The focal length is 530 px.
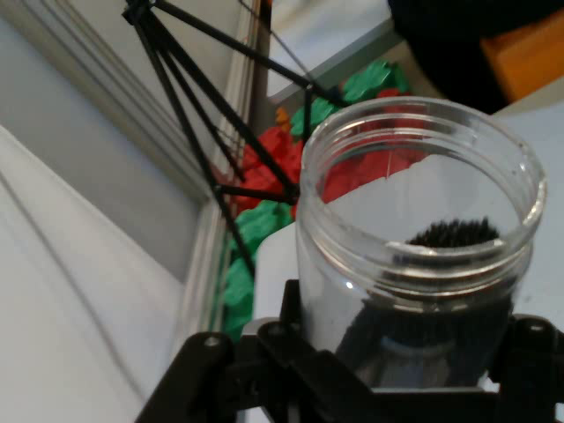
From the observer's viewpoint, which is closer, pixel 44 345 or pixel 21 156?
pixel 44 345

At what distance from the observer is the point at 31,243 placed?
2.533 ft

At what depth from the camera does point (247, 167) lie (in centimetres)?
129.6

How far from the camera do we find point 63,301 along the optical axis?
77.9 cm

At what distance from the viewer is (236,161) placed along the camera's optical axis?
1328mm

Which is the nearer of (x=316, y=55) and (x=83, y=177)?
(x=83, y=177)

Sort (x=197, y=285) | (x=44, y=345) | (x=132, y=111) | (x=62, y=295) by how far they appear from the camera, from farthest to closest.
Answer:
(x=132, y=111) → (x=197, y=285) → (x=62, y=295) → (x=44, y=345)

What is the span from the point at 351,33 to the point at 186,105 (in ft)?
1.437

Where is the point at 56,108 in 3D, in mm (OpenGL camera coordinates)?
(-394, 180, -941)

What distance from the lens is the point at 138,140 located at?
3.617 feet

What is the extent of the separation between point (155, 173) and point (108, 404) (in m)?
0.512

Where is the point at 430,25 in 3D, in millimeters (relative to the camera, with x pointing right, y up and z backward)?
(229, 288, -832)

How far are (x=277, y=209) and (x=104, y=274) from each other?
371 millimetres

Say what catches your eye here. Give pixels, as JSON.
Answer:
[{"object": "jar", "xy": [414, 256]}]

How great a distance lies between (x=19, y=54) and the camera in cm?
91.3

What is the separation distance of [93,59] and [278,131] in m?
0.469

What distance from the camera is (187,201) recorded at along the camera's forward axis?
119.1cm

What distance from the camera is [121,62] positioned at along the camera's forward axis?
1.079 metres
